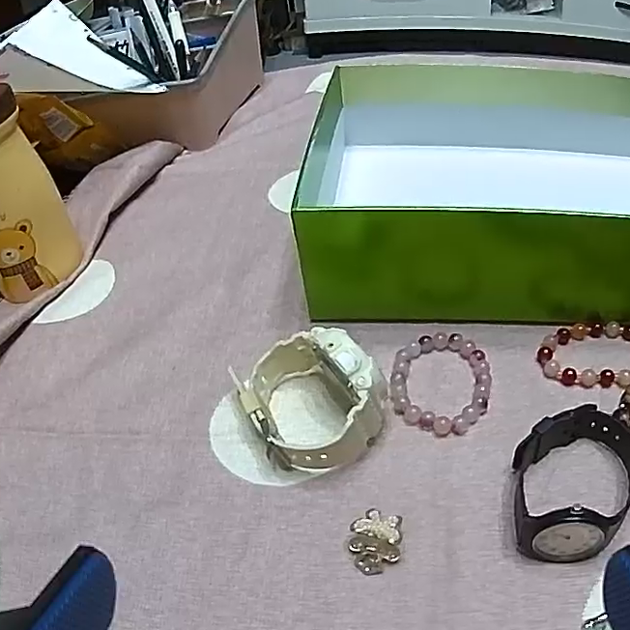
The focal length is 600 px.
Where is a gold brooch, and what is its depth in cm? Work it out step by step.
Pixel: (377, 541)
Edges: (372, 574), (376, 509)
Apparent size = √((376 − 372)² + (574 − 509)²) = 65 px
True size ≈ 2.7 cm
Depth = focal length × true size ÷ apparent size = 600 × 2.7 ÷ 65 = 24.9 cm
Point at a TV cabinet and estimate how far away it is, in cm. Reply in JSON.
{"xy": [560, 0], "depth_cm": 155.6}
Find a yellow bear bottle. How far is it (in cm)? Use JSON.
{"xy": [10, 203], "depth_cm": 31.2}
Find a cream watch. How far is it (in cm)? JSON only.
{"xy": [314, 406], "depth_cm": 28.7}
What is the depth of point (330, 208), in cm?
26.7
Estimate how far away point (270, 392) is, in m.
0.291
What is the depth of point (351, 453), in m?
0.256
